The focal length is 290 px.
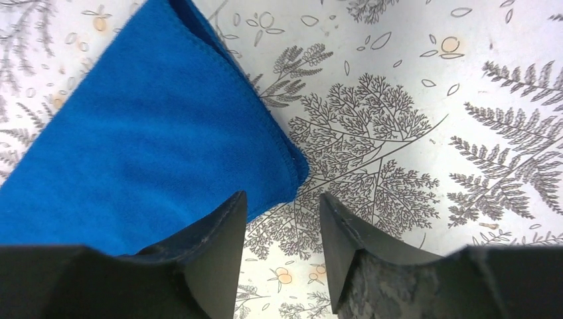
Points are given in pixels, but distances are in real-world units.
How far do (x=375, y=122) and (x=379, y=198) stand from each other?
0.152 feet

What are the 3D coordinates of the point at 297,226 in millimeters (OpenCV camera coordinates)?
(9, 43, 197)

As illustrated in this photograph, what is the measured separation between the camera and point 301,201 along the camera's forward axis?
0.621 ft

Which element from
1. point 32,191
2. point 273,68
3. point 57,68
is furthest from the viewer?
point 32,191

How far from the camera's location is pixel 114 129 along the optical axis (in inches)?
8.04

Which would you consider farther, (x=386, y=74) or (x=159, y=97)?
(x=159, y=97)

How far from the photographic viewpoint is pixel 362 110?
15.9cm

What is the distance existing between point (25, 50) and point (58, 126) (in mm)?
59

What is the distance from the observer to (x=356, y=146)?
0.547ft

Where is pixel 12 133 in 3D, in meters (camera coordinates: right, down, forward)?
(-0.236, -0.026, 0.248)

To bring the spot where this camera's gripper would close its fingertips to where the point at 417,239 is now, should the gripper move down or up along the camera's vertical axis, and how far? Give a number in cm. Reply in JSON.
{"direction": "down", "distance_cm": 2.9}

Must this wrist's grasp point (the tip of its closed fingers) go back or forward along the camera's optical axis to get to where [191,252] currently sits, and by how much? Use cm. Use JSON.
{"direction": "back", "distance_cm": 7.7}

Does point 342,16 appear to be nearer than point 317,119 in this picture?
Yes

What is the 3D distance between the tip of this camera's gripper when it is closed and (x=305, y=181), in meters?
0.04

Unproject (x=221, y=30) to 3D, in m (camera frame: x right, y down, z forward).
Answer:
(-0.036, -0.077, 0.166)

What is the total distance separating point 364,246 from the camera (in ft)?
0.26

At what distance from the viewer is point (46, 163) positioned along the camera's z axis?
0.24 metres

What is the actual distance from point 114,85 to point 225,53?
8.3cm

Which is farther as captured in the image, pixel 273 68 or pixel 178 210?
pixel 178 210

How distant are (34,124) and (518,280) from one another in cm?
31.4

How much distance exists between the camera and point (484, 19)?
130 mm

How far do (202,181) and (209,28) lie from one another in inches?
3.87

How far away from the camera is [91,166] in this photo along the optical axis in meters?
0.23

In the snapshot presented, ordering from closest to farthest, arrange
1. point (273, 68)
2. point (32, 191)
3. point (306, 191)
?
point (273, 68), point (306, 191), point (32, 191)

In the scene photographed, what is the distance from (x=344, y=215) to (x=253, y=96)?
0.09 metres

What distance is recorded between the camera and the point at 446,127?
150 millimetres

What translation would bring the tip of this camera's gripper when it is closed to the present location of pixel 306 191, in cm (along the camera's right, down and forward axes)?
(1.5, 0.1, 3.6)
